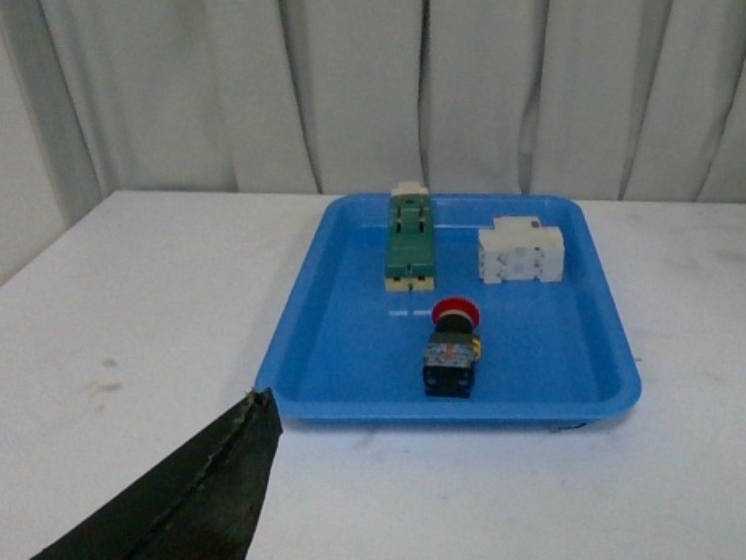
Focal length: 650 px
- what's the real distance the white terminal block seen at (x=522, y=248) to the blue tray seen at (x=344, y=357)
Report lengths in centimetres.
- 19.1 cm
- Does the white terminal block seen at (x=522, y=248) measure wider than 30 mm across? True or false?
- true
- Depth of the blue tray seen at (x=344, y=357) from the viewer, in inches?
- 20.2 in
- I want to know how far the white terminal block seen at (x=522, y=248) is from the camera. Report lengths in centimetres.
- 59.9 cm
